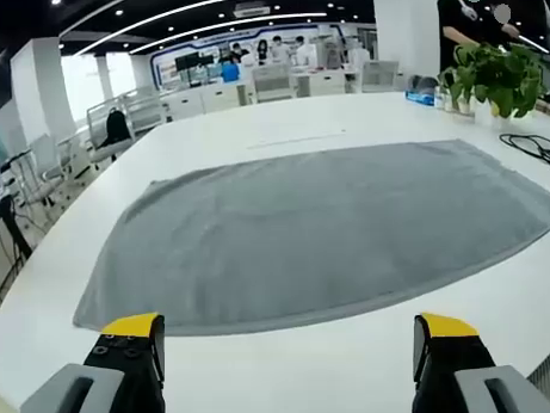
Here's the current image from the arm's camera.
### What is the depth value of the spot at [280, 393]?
about 5.6 in

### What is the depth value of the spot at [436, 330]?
about 3.1 in

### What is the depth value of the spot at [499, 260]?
about 7.4 in

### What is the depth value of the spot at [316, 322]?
about 7.4 in

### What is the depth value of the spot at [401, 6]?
about 93.9 in

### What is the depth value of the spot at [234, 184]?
about 16.4 in

